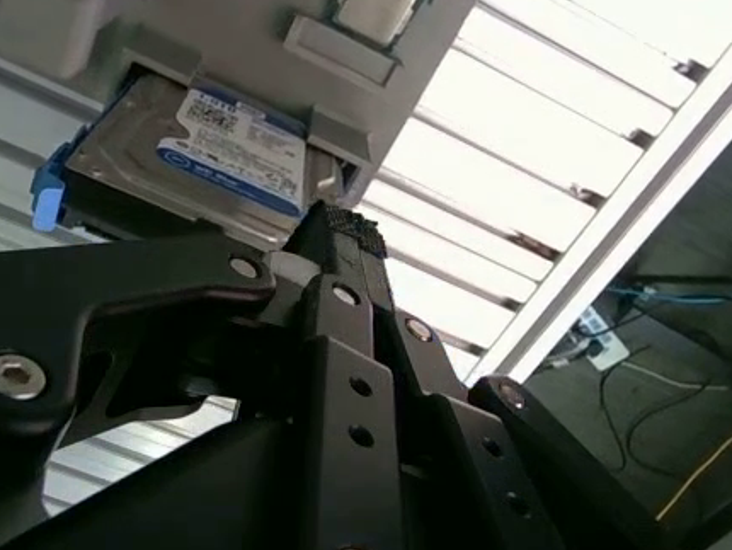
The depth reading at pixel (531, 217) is 40.1 cm.
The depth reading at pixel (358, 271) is 14.1 cm.
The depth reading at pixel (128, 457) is 48.7 cm.
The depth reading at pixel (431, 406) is 10.4 cm.
